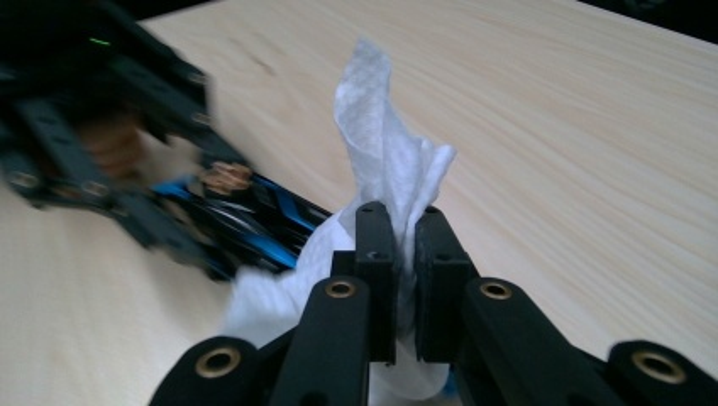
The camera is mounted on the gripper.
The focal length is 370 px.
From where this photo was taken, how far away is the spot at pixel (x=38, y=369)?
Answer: 6.5 inches
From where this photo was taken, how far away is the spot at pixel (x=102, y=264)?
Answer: 7.9 inches
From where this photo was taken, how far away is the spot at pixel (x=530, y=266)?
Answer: 7.4 inches
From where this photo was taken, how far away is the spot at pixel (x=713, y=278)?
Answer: 7.1 inches
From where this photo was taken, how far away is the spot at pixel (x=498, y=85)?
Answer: 11.8 inches
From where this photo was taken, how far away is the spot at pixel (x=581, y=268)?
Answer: 7.3 inches
